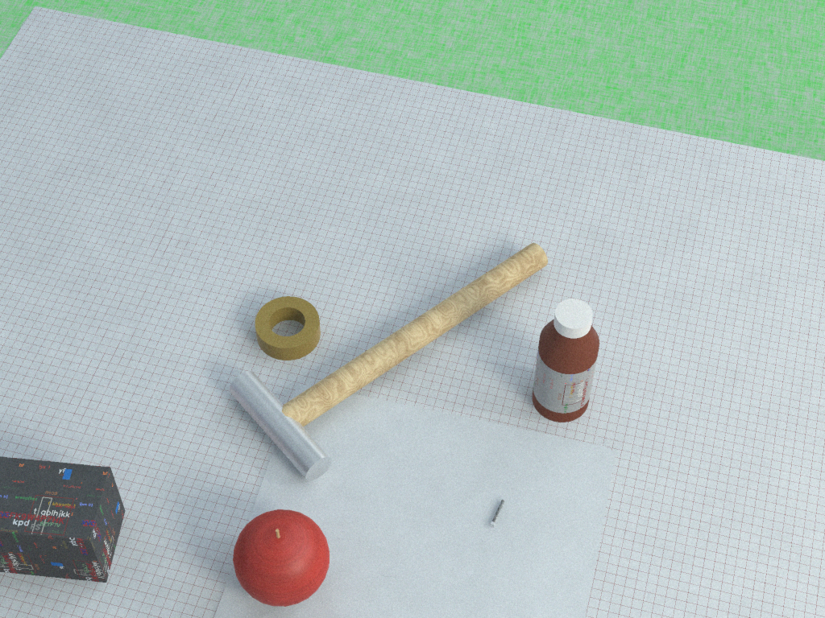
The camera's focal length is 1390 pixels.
The hammer at (x=371, y=364) is how far from the camera in centimetres? Use a full sentence. Relative to the camera, the hammer at (x=371, y=364) sits at a depth of 119.9 centimeters.
Who's closer to the camera, the point at (x=96, y=493) or the point at (x=785, y=326)? Use a full sentence. Of the point at (x=96, y=493) and the point at (x=785, y=326), the shallower in depth is the point at (x=96, y=493).
does the camera sit more than 49 centimeters from the point at (x=314, y=496) Yes
The bottle at (x=565, y=363) — depth in centimetres? Use a full sentence. The bottle at (x=565, y=363) lies at roughly 112.4 centimeters from the camera.
